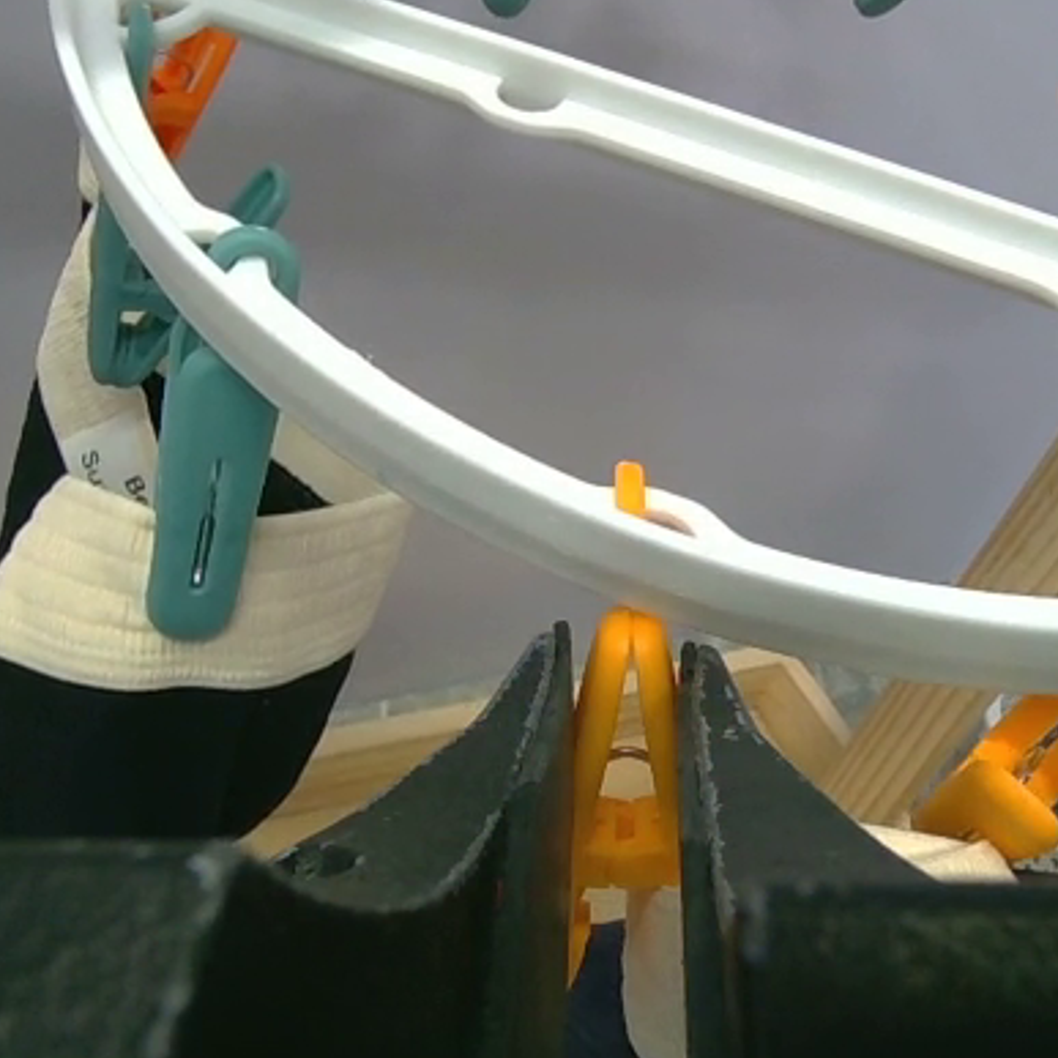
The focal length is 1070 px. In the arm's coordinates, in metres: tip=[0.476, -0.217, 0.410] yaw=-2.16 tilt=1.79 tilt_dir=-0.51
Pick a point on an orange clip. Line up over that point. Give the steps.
Orange clip: pixel (627, 840)
Spot straight below the gripper: (637, 664)
Gap right in the picture ~ 0.003 m
Gap up in the picture ~ -0.024 m
Picture right, in the arm's axes = (cos(yaw), sin(yaw)) = (cos(-2.16), sin(-2.16)) = (-0.556, -0.831)
Picture up, in the arm's axes = (-sin(yaw), cos(yaw)) = (0.831, -0.556)
Move = gap right * picture right + gap up * picture up = 0.003 * (-0.556, -0.831) + (-0.024) * (0.831, -0.556) = (-0.022, 0.011) m
Target = tip + move = (0.476, -0.217) + (-0.022, 0.011) = (0.454, -0.206) m
Distance to move = sqrt((-0.022)**2 + 0.011**2) = 0.025 m
Lined up to begin with (within 0.02 m)? 0.025 >= 0.02, so no
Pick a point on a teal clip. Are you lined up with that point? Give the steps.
Teal clip: pixel (206, 490)
Spot straight below the gripper: (637, 664)
Gap right in the picture ~ -0.069 m
Gap up in the picture ~ 0.031 m
Picture right, in the arm's axes = (cos(yaw), sin(yaw)) = (cos(-2.16), sin(-2.16)) = (-0.556, -0.831)
Picture up, in the arm's axes = (-sin(yaw), cos(yaw)) = (0.831, -0.556)
Move = gap right * picture right + gap up * picture up = -0.069 * (-0.556, -0.831) + 0.031 * (0.831, -0.556) = (0.064, 0.040) m
Target = tip + move = (0.476, -0.217) + (0.064, 0.040) = (0.540, -0.177) m
Distance to move = sqrt(0.064**2 + 0.040**2) = 0.075 m
Lined up (within 0.02 m)? 0.075 >= 0.02, so no
